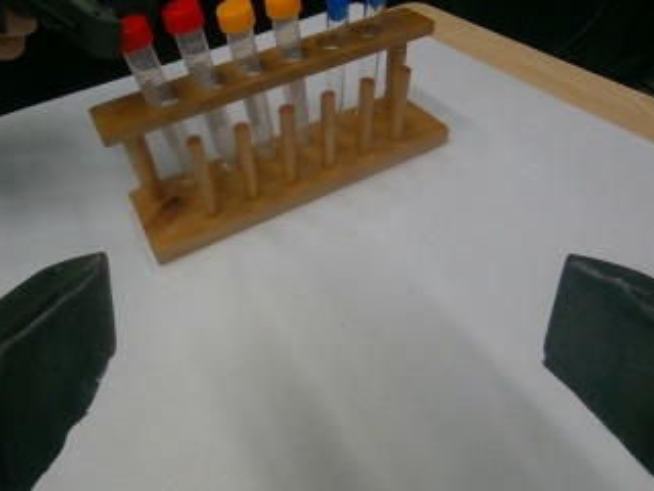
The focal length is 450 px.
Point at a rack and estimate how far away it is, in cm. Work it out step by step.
Pixel: (195, 209)
Endpoints: (140, 180), (410, 68)
Span in pixels = √((410 - 140)² + (180 - 68)²) = 292 px
Physical span ≈ 19.5 cm
Distance from the camera = focal length · physical span / span in pixels = 450 · 19.5 / 292 = 30.1 cm
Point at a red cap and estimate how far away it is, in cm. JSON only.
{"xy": [137, 35], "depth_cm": 23.1}
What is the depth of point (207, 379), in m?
0.236
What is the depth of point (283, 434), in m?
0.214
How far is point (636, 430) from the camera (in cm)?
7.0
